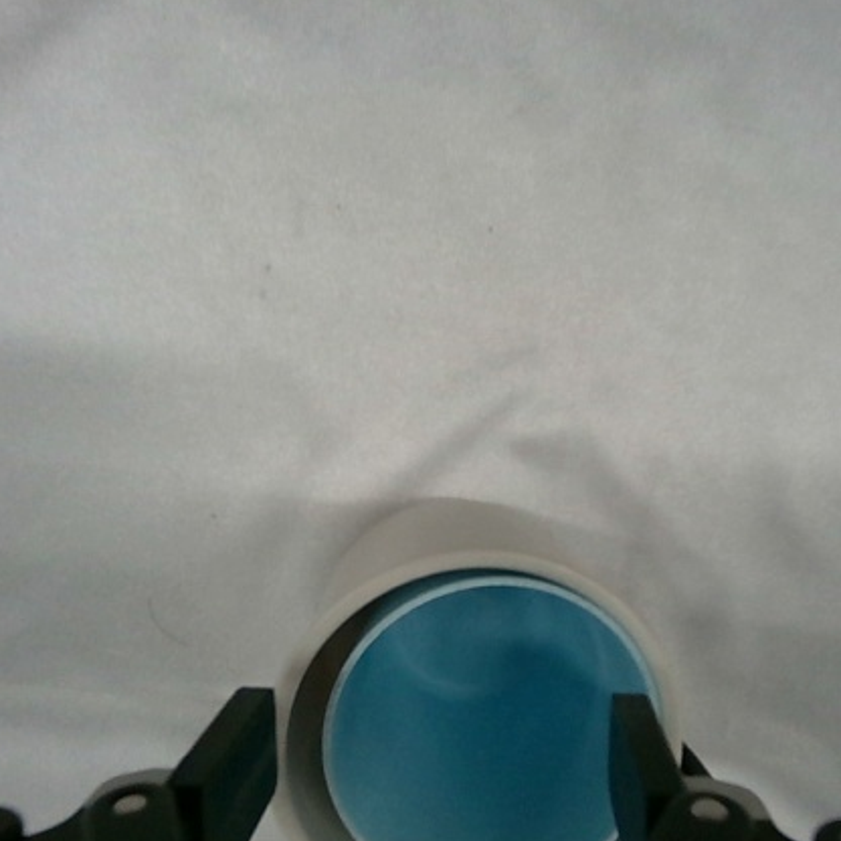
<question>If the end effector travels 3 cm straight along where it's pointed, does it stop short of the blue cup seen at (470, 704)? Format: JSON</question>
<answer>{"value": true}</answer>
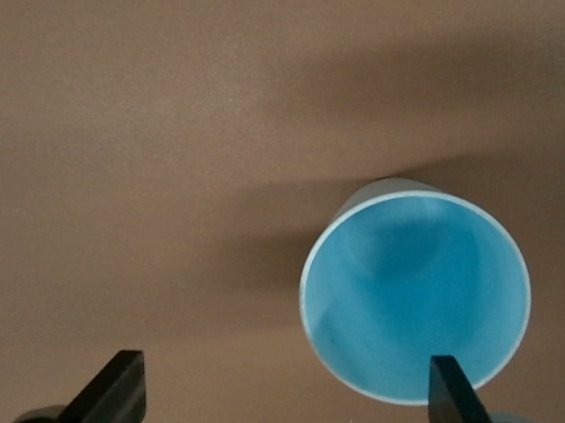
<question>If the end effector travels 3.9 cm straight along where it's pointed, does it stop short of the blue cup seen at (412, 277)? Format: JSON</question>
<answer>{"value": true}</answer>
